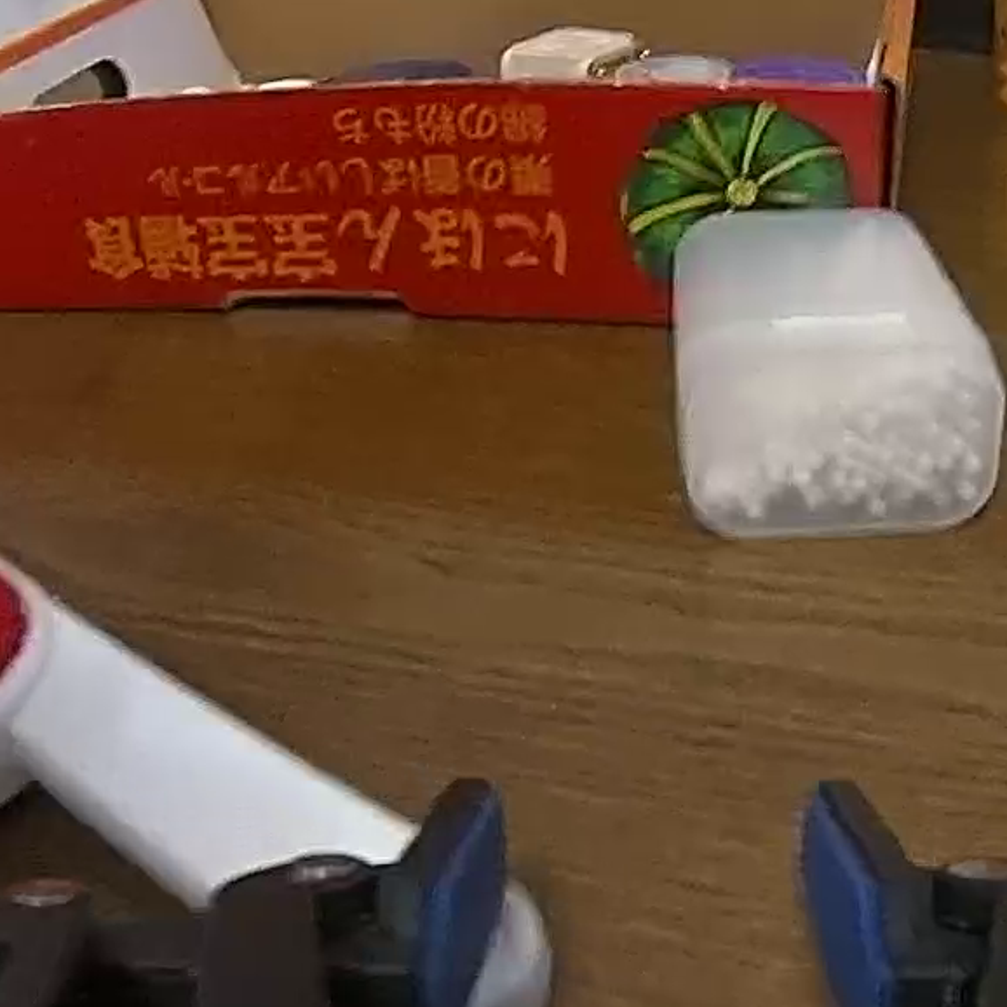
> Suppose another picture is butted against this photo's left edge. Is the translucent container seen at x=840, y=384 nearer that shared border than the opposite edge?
no
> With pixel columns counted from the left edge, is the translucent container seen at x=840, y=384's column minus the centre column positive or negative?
positive
